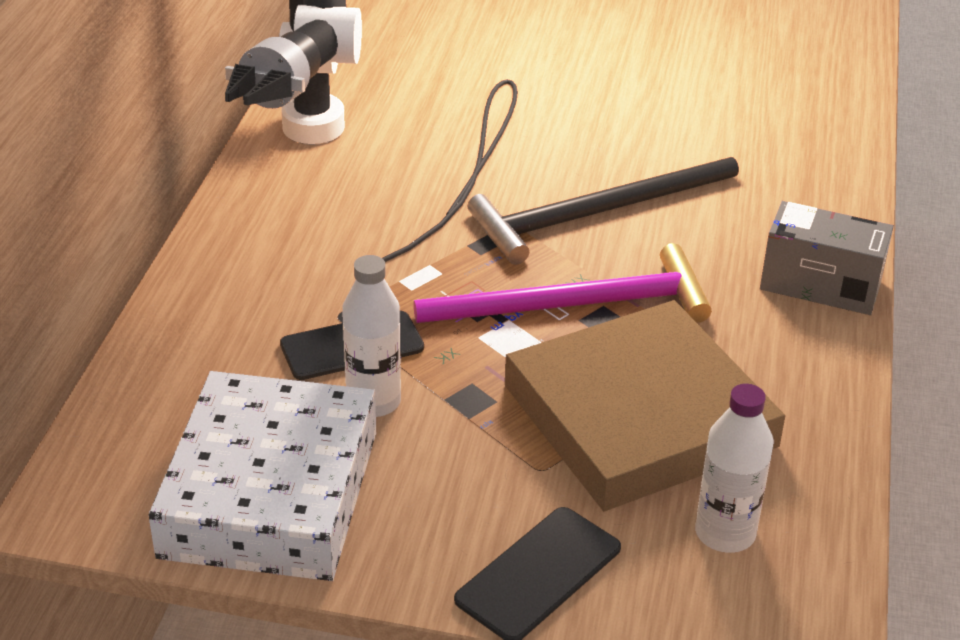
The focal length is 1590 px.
What's the depth to the bottle @ (373, 335)?
a. 35.3 ft
b. 18.4 ft
c. 9.6 ft
d. 5.0 ft
Answer: d
What's the depth to the hammer @ (578, 294)?
a. 8.1 ft
b. 11.5 ft
c. 5.7 ft
d. 16.3 ft
Answer: c
What's the depth to the spot at pixel (954, 303)?
a. 9.2 ft
b. 5.2 ft
Answer: a
What's the depth to the spot at pixel (278, 411)?
a. 5.0 ft
b. 2.3 ft
c. 0.5 ft
d. 1.1 ft
Answer: a
What's the depth to the spot at pixel (0, 605)?
a. 5.5 ft
b. 2.6 ft
Answer: a
What's the depth to the spot at pixel (817, 294)?
a. 10.0 ft
b. 17.4 ft
c. 5.7 ft
d. 3.3 ft
Answer: c
How far does the spot at pixel (799, 232) lie from the point of view of this shot?
a. 5.7 ft
b. 9.1 ft
Answer: a
